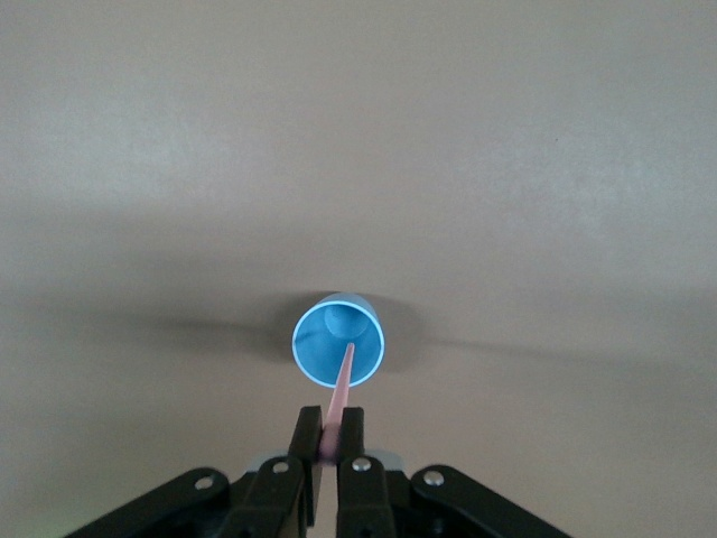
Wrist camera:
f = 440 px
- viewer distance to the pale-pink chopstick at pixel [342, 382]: 22.1 cm
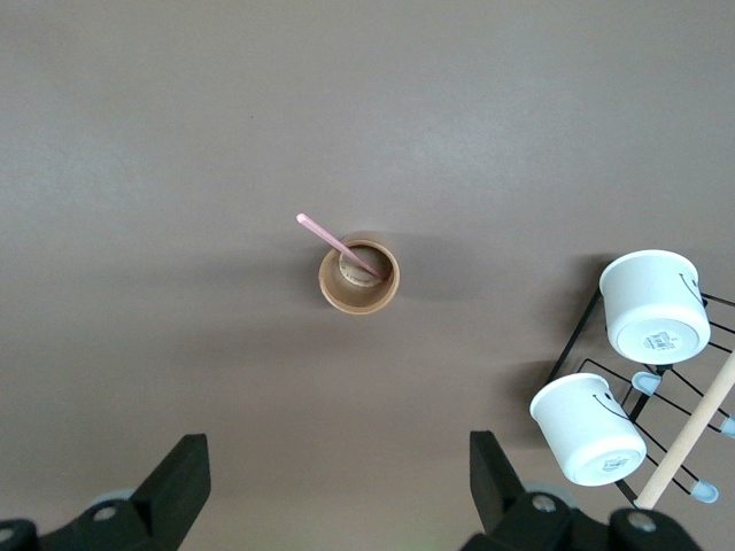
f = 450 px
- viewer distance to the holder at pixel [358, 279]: 55.9 cm
